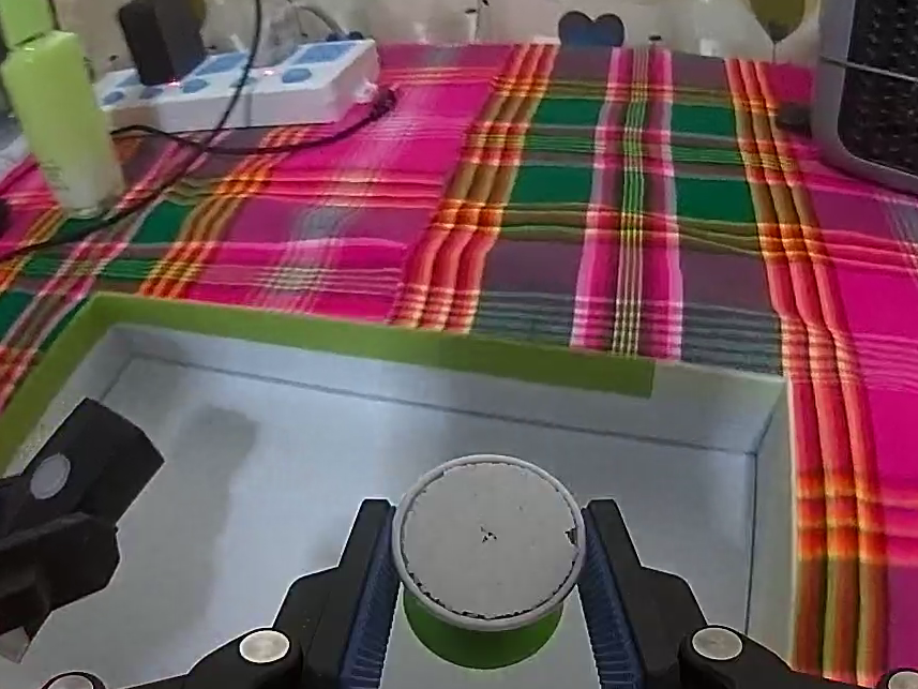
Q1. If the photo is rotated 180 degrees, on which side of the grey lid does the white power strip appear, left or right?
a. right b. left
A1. a

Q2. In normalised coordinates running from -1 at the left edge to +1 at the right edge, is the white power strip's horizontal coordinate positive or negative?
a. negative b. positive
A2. a

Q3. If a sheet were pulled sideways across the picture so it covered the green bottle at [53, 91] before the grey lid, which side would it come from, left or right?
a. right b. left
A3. b

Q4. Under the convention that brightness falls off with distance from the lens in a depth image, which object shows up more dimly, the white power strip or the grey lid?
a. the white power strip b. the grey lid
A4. a

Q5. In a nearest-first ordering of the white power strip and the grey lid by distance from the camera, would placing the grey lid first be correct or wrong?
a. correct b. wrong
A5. a

